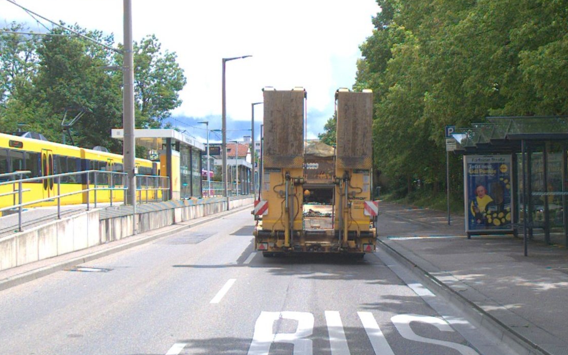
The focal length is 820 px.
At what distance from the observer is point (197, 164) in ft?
131

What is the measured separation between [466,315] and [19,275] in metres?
7.49

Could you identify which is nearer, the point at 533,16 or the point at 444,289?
the point at 444,289

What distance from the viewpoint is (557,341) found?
7281mm

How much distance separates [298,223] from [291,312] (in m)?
6.38

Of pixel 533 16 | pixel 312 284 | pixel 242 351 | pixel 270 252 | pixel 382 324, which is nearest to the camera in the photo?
pixel 242 351

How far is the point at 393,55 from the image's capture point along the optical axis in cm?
3928

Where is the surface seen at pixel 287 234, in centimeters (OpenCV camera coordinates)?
(8, 109, 1650)

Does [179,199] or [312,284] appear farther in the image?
[179,199]

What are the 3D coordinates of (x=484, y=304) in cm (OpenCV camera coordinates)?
(242, 146, 982)

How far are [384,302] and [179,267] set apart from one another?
6049mm

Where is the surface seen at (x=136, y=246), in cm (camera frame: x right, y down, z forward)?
(-385, 173, 2180)

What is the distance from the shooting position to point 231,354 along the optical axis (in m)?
7.74

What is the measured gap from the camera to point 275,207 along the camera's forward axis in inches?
653

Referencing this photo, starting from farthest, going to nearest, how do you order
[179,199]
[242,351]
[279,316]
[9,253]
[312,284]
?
[179,199]
[9,253]
[312,284]
[279,316]
[242,351]

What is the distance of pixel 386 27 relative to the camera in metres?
45.1

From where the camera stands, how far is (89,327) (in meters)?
9.26

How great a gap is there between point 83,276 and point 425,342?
8.02m

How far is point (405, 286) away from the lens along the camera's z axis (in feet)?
44.1

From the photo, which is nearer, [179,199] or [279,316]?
[279,316]

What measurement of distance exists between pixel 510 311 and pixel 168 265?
8823 millimetres

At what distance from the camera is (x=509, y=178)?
72.7 ft

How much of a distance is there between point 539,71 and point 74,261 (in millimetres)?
9714
